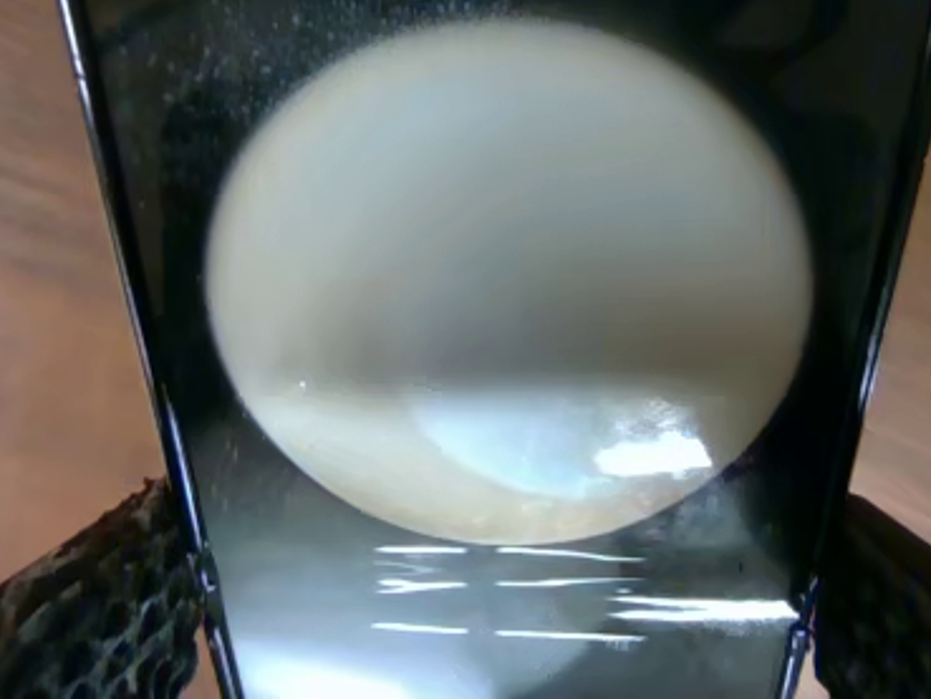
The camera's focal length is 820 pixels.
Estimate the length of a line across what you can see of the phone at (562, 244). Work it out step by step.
Real size ≈ 7.3 cm
Opposite edges: (114, 244), (901, 244)
Size in pixels = 901 - 114 = 787 px
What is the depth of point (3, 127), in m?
0.201
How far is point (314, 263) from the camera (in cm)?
7.6
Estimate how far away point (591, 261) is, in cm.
7.6
